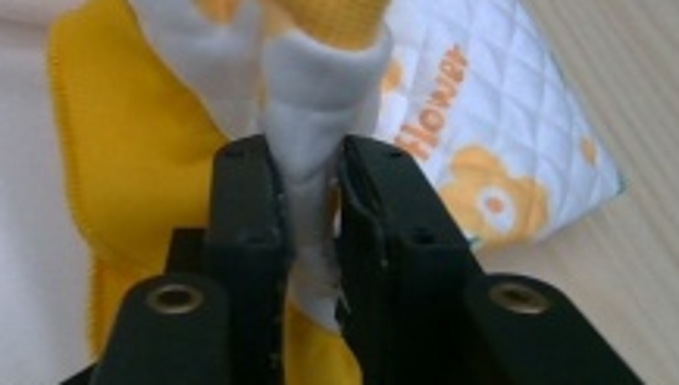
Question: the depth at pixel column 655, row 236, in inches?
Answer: 8.1 inches

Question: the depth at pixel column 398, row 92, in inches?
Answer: 5.9 inches

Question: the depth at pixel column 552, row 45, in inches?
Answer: 8.6 inches

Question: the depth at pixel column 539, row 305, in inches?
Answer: 2.8 inches

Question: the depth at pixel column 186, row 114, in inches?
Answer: 4.3 inches

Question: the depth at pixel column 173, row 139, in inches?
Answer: 4.2 inches

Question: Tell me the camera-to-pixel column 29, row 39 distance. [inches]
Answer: 5.9 inches

